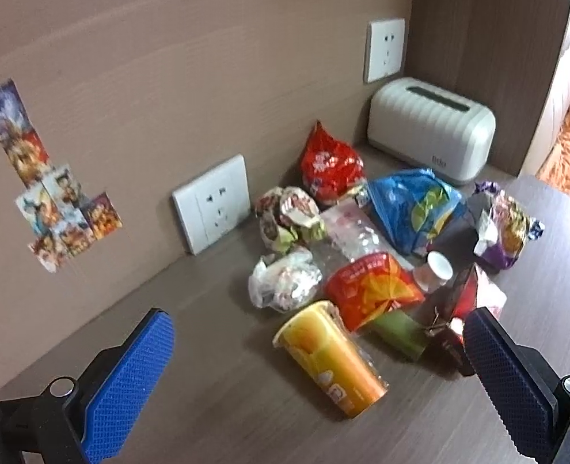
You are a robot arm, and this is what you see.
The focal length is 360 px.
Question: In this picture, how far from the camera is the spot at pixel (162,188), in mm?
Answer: Approximately 316 mm.

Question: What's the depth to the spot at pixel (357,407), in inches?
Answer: Approximately 9.2 in.

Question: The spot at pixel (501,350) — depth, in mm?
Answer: Approximately 79 mm.

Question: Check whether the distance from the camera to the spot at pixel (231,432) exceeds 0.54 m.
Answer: Nope.

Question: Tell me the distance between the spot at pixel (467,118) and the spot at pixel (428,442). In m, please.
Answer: Approximately 0.370 m.

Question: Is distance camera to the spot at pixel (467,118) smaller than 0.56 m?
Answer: Yep.

